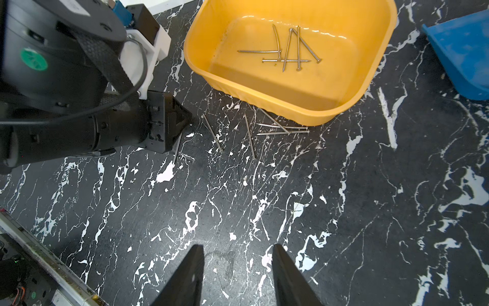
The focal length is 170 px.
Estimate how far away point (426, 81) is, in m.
0.221
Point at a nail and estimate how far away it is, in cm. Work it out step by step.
Position in the image: (265, 115)
Endpoints: (259, 108), (289, 133)
Size in pixels = sqrt((289 - 259)^2 + (133 - 108)^2) = 39 px
Physical size ≈ 6.0 cm
Distance from the camera = focal length * physical size / size in pixels = 170 * 6.0 / 39 = 26.2 cm
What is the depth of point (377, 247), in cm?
20.1
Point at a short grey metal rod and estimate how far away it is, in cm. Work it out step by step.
Position in the image: (204, 117)
Endpoints: (202, 114), (222, 152)
Size in pixels = sqrt((222 - 202)^2 + (152 - 114)^2) = 43 px
Physical size ≈ 7.3 cm
Distance from the camera = focal length * physical size / size in pixels = 170 * 7.3 / 43 = 28.9 cm
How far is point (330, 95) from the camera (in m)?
0.244
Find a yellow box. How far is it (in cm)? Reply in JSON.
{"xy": [347, 29], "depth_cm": 24.2}
